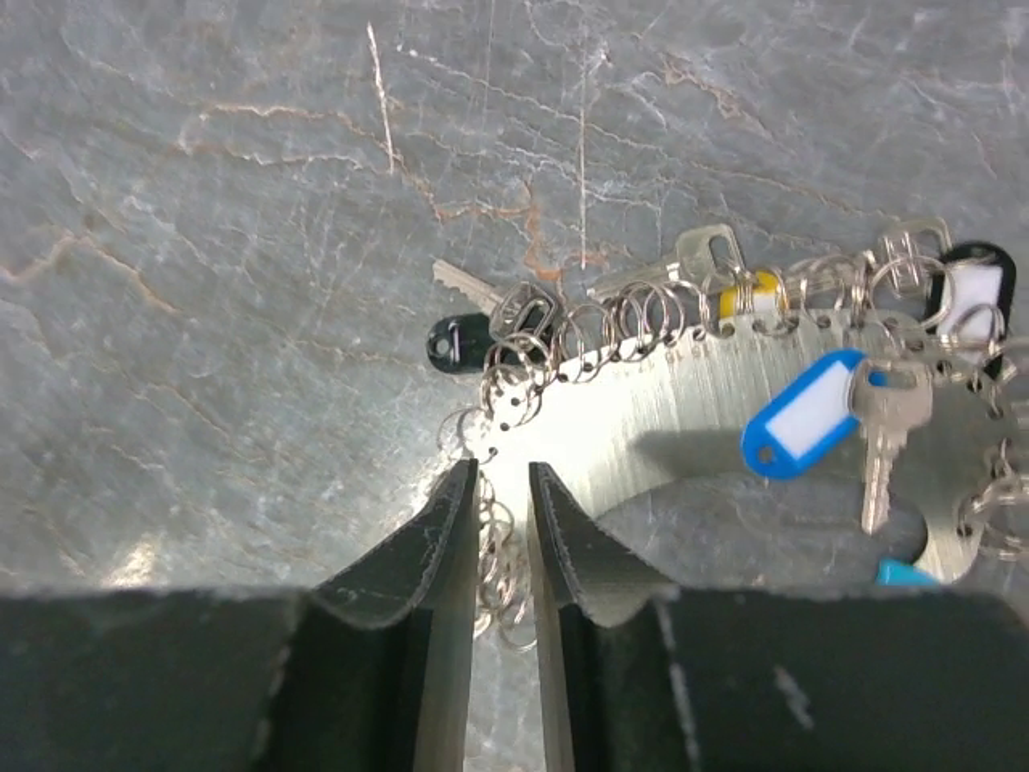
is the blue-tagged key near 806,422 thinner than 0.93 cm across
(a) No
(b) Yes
a
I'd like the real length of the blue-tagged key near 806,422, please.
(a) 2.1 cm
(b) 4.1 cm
b
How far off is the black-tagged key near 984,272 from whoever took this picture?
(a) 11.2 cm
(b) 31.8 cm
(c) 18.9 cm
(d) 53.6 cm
c
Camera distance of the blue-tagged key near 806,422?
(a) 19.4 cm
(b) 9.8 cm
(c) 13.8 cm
a
